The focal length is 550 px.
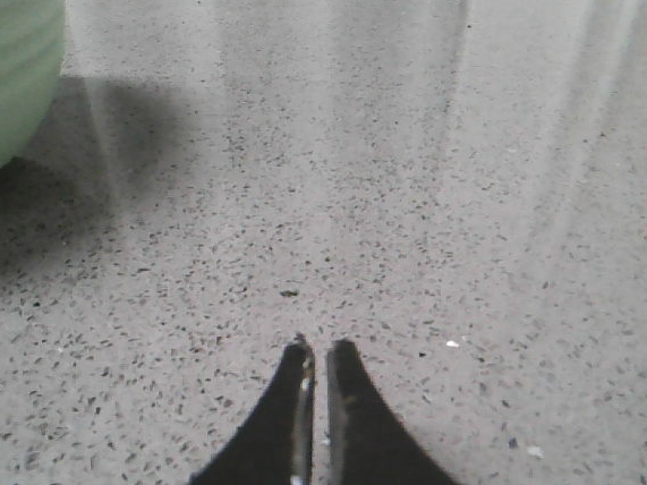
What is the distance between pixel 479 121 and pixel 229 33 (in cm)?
21.0

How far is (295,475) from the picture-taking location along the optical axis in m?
0.072

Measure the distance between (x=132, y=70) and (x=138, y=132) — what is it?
88 millimetres

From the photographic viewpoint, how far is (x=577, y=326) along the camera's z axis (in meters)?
0.179

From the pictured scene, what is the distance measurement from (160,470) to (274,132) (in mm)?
185

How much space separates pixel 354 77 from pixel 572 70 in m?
0.138

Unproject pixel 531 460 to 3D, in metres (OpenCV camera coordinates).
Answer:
(0.052, 0.054, 0.142)

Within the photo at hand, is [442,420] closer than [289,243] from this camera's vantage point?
Yes

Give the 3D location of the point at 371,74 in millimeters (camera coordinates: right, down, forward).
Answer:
(30, -105, 346)

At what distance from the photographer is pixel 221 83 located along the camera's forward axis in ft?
1.095

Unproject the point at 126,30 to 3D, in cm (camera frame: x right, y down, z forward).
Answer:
(-14.7, -15.8, 41.1)

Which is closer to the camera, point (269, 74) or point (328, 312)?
point (328, 312)

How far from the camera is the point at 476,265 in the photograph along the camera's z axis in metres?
0.202

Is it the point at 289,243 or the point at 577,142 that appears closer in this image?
the point at 289,243

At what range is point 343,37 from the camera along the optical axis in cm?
40.1

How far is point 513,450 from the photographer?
0.144 metres

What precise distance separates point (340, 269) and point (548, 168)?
0.120 m

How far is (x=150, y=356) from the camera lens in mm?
167

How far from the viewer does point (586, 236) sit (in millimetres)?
216

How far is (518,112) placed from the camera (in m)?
0.303

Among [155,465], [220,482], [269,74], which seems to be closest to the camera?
[220,482]

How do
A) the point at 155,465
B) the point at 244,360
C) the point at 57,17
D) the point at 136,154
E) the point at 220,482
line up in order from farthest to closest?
the point at 136,154, the point at 57,17, the point at 244,360, the point at 155,465, the point at 220,482
